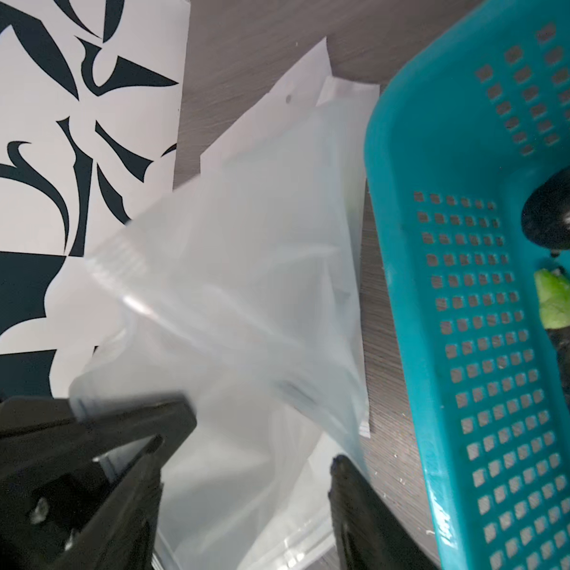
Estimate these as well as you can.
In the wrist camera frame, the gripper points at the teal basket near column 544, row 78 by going up.
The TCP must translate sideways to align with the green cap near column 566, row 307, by 6 inches right.
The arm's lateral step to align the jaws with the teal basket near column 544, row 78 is 5 inches right.
